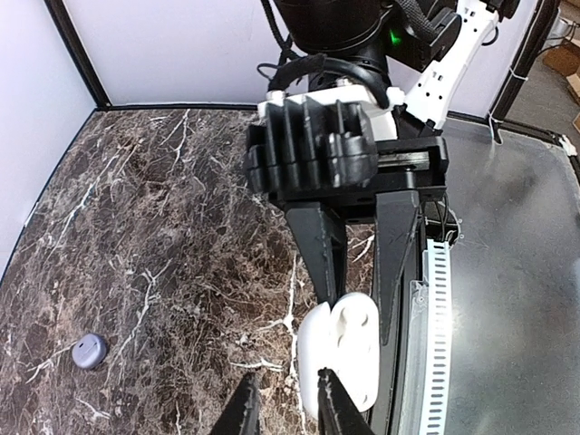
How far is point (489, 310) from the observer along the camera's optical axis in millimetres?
394

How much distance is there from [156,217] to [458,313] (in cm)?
51.5

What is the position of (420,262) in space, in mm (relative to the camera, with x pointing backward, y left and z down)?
(-445, -214, 67)

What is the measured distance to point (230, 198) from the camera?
0.523 metres

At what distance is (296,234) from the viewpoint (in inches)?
6.10

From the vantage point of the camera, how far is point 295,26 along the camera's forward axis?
0.142 metres

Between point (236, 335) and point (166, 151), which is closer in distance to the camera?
point (236, 335)

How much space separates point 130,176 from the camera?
56.3 centimetres

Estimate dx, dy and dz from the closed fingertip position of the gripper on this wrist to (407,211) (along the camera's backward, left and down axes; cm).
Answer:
(-4.2, -5.5, -5.7)

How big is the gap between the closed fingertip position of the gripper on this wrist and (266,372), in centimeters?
32.5

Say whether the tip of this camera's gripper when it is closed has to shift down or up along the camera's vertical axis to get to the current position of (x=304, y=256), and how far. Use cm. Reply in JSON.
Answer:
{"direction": "up", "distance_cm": 3.5}

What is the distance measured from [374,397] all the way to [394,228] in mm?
88

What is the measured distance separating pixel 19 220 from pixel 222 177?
1.620 ft

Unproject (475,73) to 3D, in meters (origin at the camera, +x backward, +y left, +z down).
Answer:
(-0.514, -0.402, -0.302)

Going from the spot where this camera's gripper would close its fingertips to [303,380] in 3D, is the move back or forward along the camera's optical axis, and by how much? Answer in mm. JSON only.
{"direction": "forward", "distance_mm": 43}

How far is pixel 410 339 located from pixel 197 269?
1.086 ft

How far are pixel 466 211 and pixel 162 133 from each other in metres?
0.621

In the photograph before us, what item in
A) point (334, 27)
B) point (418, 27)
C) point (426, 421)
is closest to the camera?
point (334, 27)

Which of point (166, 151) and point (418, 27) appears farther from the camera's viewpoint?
point (166, 151)

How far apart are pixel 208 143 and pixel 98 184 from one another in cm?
24.8

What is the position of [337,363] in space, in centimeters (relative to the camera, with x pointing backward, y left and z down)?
(-13.8, -2.7, 7.0)

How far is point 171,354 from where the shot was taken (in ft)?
1.294

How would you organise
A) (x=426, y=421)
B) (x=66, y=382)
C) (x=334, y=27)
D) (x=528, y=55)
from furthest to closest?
(x=528, y=55) → (x=66, y=382) → (x=426, y=421) → (x=334, y=27)

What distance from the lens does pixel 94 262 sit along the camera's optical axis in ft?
1.551

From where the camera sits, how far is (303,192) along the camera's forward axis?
15.1 cm

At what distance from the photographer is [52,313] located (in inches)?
16.73
